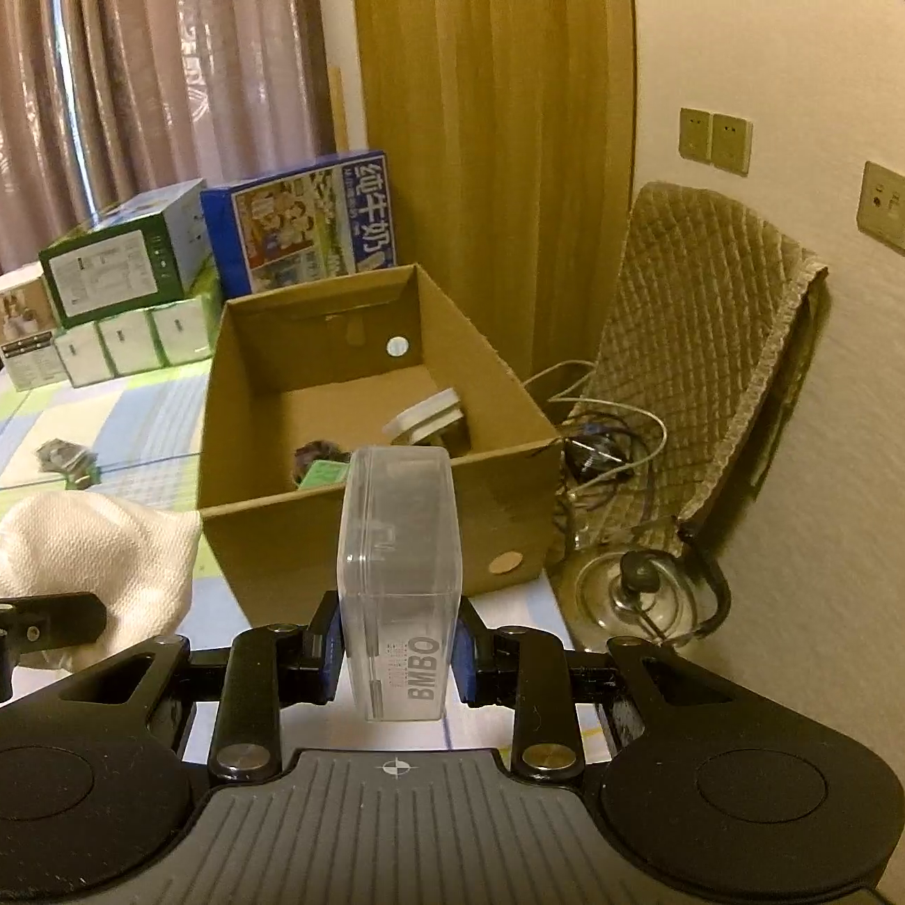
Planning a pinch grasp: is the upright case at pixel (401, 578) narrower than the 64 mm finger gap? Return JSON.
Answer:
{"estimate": true}
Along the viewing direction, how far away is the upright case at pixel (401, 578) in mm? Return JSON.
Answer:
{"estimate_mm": 111}
